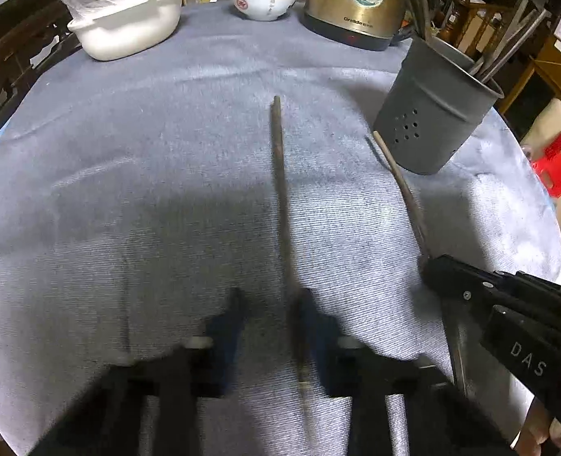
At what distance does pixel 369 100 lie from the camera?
219 millimetres

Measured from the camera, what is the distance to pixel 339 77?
0.759 feet

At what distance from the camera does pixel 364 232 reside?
0.493ft

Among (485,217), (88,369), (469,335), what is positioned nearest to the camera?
(88,369)

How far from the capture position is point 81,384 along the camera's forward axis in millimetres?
86

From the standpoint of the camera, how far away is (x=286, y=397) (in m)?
0.105

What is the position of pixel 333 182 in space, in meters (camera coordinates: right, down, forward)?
(0.035, -0.030, 0.162)

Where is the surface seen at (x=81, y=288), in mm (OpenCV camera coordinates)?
(-118, 36, 110)

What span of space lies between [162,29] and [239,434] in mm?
417

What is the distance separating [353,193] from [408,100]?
0.261ft

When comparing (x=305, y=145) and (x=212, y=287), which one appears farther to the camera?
(x=305, y=145)

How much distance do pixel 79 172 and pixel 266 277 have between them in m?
0.164

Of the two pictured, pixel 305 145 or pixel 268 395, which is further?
pixel 305 145

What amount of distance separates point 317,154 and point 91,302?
177mm

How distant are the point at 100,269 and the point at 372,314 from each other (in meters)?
0.159

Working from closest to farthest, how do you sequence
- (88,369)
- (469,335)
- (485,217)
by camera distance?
(88,369) → (469,335) → (485,217)

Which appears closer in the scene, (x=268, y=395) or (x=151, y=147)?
(x=268, y=395)

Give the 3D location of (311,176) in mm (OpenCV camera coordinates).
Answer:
(20, -34, 162)

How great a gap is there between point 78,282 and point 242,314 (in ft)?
0.336

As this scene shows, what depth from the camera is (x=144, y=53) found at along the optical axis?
23.2cm

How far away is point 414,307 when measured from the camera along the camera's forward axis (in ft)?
0.436

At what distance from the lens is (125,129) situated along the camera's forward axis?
0.547 ft

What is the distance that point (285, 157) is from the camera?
16.8cm
